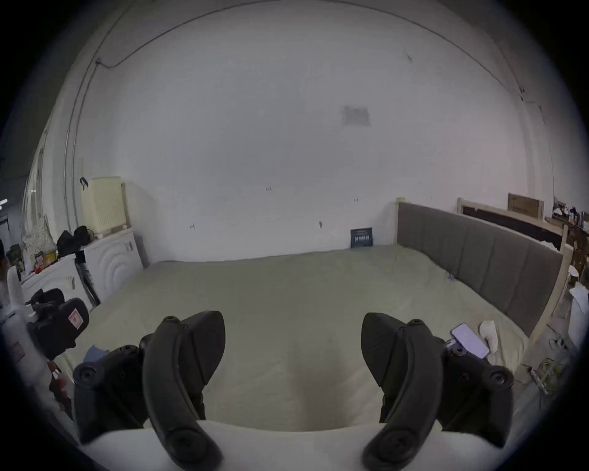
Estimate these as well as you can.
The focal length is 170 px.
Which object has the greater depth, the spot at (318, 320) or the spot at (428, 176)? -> the spot at (428, 176)
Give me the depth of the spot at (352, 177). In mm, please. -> about 1143 millimeters
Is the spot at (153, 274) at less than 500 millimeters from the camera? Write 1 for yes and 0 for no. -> 0
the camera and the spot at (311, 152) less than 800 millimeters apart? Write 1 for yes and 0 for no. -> 0
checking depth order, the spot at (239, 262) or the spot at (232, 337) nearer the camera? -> the spot at (232, 337)
